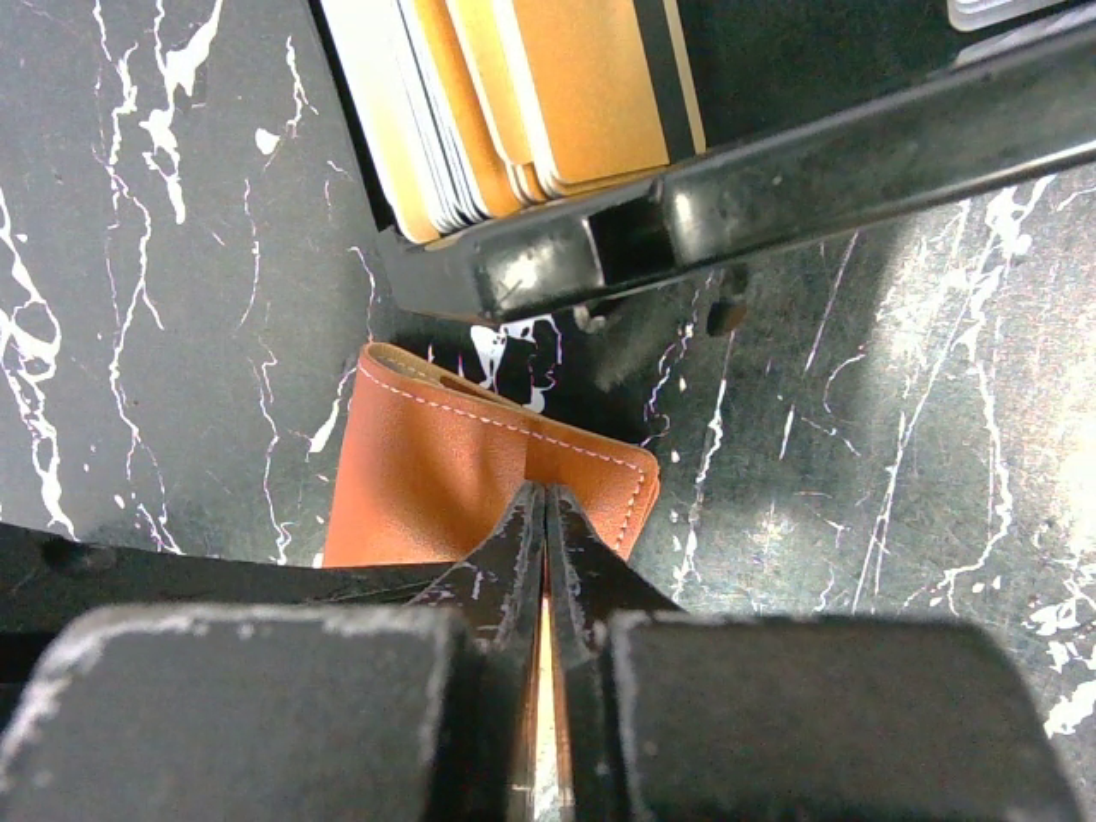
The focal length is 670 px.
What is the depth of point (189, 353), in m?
0.19
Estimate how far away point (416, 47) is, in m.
0.08
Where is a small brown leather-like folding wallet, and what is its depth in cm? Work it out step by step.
Position in the image: (439, 452)
Edges: (341, 452), (649, 508)
Size in the image = √((649 − 341)² + (508 − 452)²) = 313 px
Physical size ≈ 7.7 cm
Distance = focal length × physical size / size in the image = 670 × 7.7 / 313 = 16.5 cm
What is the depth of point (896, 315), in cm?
12.8
